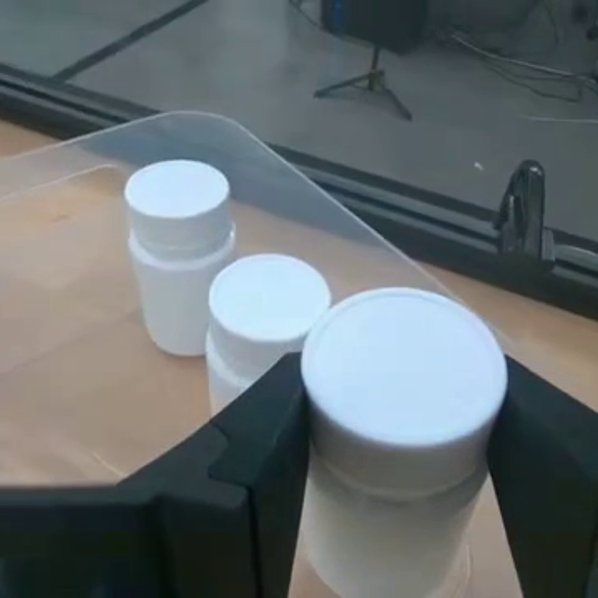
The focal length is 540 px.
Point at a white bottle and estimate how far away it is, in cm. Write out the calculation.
Pixel: (178, 191)
Edge pixels: (134, 262), (233, 253)
Size in pixels = √((233 - 134)² + (262 - 253)²) = 99 px
Real size ≈ 3.6 cm
Depth = focal length × real size / size in pixels = 540 × 3.6 / 99 = 19.6 cm
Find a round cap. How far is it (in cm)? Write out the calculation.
Pixel: (402, 357)
Edge pixels: (390, 289), (424, 494)
Size in pixels = √((424 - 390)² + (494 - 289)²) = 208 px
Real size ≈ 3.7 cm
Depth = focal length × real size / size in pixels = 540 × 3.7 / 208 = 9.6 cm
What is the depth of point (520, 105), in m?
2.435
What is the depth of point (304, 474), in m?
0.095
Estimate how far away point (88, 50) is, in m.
2.305
